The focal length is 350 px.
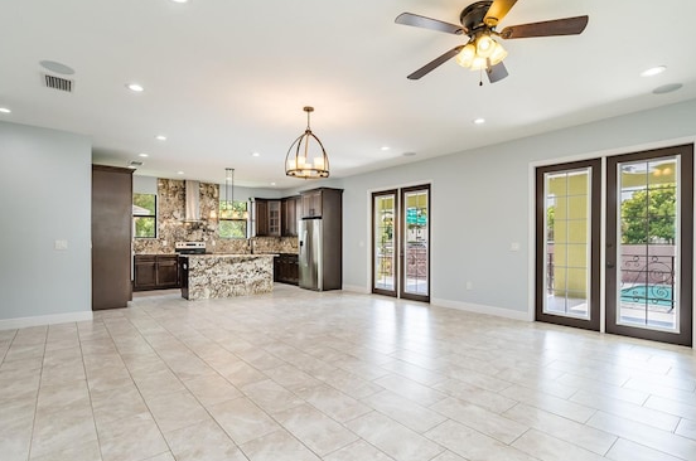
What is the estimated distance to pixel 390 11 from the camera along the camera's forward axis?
2.54 metres

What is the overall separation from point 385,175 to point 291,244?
4.48m

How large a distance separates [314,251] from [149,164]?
4099 mm

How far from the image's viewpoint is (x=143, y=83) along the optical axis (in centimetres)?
373

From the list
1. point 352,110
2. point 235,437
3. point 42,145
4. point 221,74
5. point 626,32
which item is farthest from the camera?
point 42,145

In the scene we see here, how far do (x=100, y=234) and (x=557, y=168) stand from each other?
7.46m

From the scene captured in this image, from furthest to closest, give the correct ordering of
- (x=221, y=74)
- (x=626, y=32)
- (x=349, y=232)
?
(x=349, y=232) → (x=221, y=74) → (x=626, y=32)

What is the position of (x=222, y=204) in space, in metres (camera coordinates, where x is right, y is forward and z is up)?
(-3.52, 10.10, 0.71)

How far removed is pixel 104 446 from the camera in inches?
83.0

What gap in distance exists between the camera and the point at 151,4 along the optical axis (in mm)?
2488

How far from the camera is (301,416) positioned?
2.45m

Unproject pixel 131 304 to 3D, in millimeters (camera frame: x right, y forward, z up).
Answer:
(-4156, 6875, -1433)

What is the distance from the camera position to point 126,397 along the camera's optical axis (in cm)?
277

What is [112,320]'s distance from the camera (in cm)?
545

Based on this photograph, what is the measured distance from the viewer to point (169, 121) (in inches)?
193

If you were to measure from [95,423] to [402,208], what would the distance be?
6.28 metres

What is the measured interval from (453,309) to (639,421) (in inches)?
157

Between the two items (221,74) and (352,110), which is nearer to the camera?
(221,74)

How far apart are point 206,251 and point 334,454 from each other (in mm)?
9049

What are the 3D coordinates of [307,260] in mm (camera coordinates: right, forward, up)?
(-1052, 9182, -782)

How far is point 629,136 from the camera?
447 cm

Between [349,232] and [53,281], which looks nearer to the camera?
[53,281]

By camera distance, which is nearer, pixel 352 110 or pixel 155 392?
pixel 155 392
